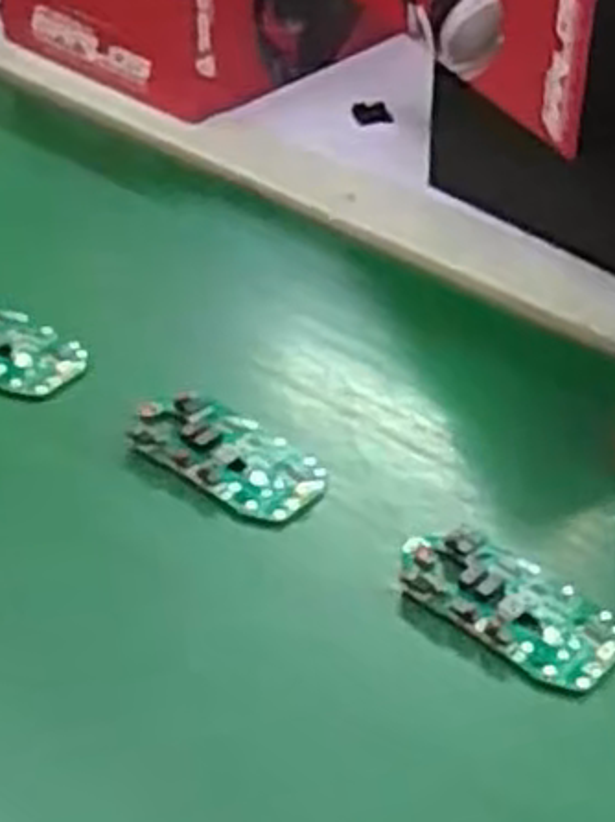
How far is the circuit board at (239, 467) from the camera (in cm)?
58.4
